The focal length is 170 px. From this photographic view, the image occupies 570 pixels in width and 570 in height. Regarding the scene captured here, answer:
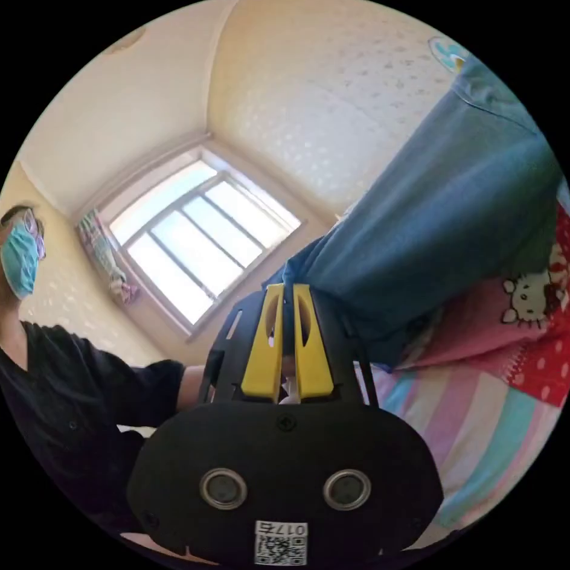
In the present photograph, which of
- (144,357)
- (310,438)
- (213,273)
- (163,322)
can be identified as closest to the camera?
(310,438)

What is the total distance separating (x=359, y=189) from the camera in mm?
1554

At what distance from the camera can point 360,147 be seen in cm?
119.9

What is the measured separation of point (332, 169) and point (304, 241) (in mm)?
895

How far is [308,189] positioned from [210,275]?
62.96 inches

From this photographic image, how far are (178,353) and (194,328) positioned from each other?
0.301m

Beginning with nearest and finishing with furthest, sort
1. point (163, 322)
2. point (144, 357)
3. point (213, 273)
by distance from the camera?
point (144, 357)
point (163, 322)
point (213, 273)

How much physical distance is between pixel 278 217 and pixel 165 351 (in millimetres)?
2103

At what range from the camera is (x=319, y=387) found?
58 mm

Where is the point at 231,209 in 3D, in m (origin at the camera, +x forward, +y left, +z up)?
(2.091, 0.718, 1.014)

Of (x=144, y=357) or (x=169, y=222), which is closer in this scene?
(x=144, y=357)

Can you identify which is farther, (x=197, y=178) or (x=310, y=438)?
(x=197, y=178)

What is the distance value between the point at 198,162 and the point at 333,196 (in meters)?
2.205

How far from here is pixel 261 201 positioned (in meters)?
2.193

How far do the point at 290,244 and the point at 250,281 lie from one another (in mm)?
646

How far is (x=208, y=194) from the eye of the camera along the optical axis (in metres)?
2.058

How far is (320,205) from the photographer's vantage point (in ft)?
6.725

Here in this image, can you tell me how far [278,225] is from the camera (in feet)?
7.352

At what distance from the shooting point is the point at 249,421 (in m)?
0.042

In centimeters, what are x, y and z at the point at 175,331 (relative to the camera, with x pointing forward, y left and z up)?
(140.8, 107.3, -44.6)

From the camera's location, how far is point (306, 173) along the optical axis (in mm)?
1800

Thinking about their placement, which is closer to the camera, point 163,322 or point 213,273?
point 163,322

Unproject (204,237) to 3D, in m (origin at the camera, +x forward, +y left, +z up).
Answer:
(1.868, 0.964, 0.576)
